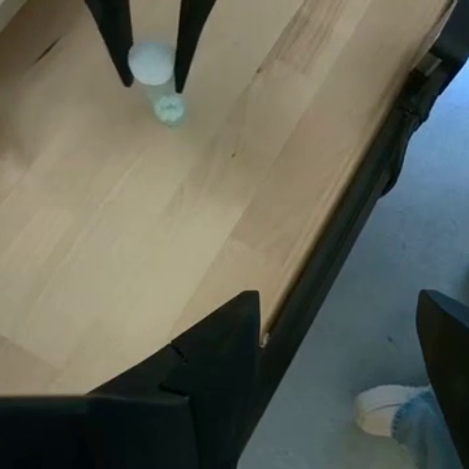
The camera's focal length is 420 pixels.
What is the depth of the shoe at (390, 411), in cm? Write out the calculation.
Actual size: about 10.9 cm
Edges: (390, 386), (390, 435)
Size in the image = 435 - 386 = 49 px
Depth = focal length * actual size / size in the image = 420 * 10.9 / 49 = 93.4 cm
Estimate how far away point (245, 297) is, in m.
0.098
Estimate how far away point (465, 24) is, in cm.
27.5
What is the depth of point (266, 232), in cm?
29.3
